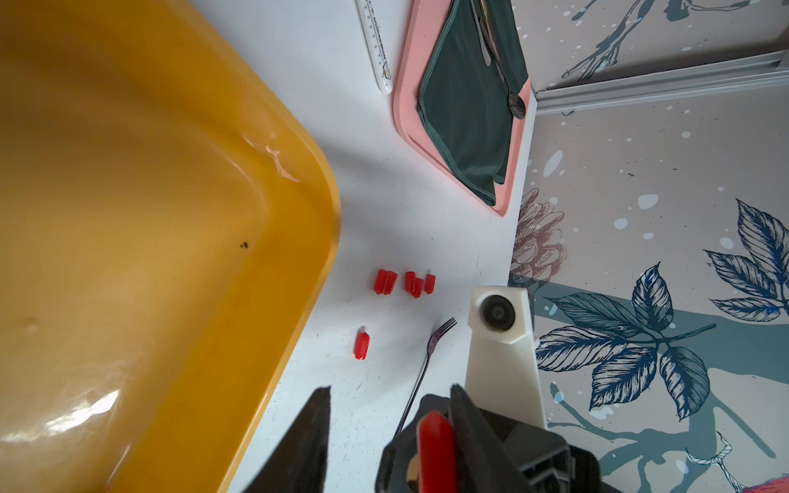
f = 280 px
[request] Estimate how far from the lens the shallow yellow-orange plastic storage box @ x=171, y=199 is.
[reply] 147 millimeters.
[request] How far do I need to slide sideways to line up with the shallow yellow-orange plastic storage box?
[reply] 117 millimeters to the left.
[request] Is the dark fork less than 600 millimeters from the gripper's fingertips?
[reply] Yes.
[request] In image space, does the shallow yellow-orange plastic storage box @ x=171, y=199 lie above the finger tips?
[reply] Yes.
